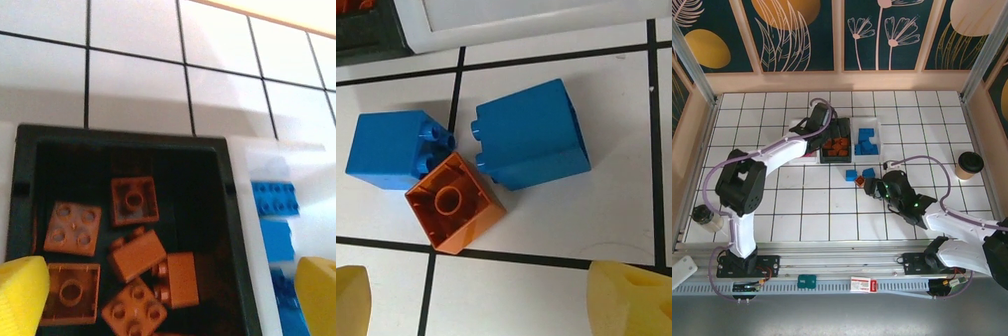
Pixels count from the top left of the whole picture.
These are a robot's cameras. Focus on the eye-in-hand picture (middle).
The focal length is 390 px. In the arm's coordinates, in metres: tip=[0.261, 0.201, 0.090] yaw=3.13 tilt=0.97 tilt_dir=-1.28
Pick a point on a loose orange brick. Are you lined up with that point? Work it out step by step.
Loose orange brick: at (452, 202)
Going straight down, the gripper lands at: (558, 301)
Gap right in the picture ≈ -0.038 m
Gap up in the picture ≈ 0.043 m
Picture right, in the arm's axes = (cos(yaw), sin(yaw)) = (cos(3.13), sin(3.13)) = (-1.000, 0.012)
Picture up, in the arm's axes = (-sin(yaw), cos(yaw)) = (-0.012, -1.000)
Move = gap right * picture right + gap up * picture up = -0.038 * (-1.000, 0.012) + 0.043 * (-0.012, -1.000) = (0.037, -0.043) m
Target = tip + move = (0.261, 0.201) + (0.037, -0.043) = (0.298, 0.158) m
Length of the move = sqrt(0.037^2 + (-0.043)^2) = 0.057 m
Lined up (within 0.02 m)? 0.057 >= 0.02, so no
